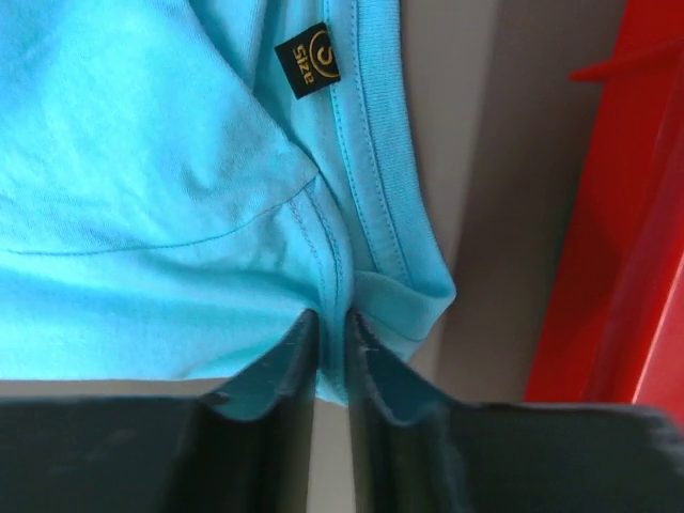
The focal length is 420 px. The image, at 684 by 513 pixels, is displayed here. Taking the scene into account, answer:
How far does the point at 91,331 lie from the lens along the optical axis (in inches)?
5.83

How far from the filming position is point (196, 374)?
0.16m

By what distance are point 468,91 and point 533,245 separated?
0.05 metres

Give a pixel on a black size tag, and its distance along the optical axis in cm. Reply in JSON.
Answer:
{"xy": [308, 60], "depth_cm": 12.3}

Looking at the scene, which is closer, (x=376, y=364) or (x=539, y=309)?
(x=376, y=364)

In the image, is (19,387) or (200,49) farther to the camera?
(19,387)

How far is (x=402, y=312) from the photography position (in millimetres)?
145

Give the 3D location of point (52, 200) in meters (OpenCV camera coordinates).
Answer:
(-0.094, -0.019, 0.135)

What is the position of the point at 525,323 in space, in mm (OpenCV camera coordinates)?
(64, 22, 146)

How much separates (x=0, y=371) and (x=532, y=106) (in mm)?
208

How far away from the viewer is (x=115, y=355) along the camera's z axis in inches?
5.95

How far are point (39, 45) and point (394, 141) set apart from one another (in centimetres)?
11.0

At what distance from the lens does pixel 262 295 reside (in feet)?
0.47

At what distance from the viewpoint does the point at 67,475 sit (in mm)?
30

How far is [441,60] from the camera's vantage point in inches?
4.87

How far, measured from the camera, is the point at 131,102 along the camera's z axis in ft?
0.42

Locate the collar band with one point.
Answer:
(374,160)

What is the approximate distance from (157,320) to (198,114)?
0.237 feet

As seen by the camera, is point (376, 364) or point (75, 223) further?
point (75, 223)
